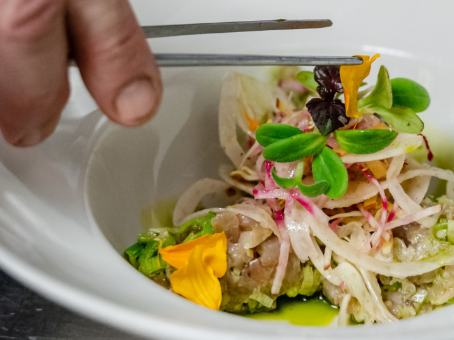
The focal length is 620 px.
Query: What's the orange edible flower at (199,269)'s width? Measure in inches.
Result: 0.7 in
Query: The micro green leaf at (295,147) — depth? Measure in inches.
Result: 7.1 in
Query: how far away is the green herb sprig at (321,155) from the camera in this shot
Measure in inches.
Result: 7.3 in
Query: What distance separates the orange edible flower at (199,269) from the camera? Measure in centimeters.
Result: 17.5 cm
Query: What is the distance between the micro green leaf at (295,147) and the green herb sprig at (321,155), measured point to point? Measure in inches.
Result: 0.3 in
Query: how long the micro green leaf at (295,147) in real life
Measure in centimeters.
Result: 1.9 cm
